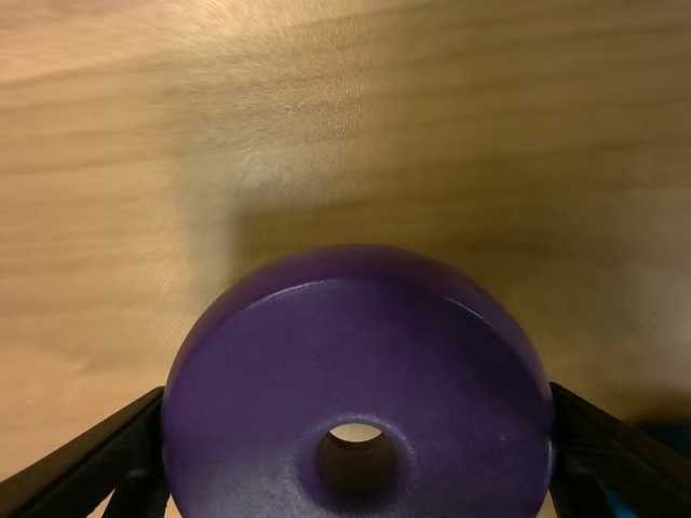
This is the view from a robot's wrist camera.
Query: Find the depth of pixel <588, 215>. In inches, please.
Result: 4.2 in
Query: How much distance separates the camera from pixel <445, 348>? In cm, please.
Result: 7.0 cm
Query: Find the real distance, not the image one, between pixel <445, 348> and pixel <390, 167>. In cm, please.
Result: 5.0 cm
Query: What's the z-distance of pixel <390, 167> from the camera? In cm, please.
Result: 10.3 cm
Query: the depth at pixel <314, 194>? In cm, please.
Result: 10.6 cm
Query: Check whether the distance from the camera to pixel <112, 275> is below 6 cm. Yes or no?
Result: no
